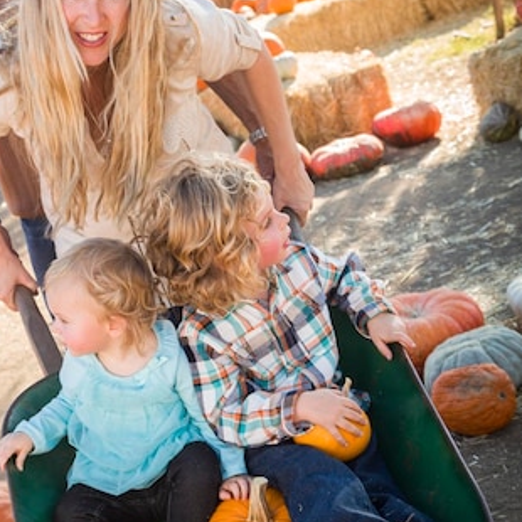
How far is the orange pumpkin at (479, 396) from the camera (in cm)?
402.7
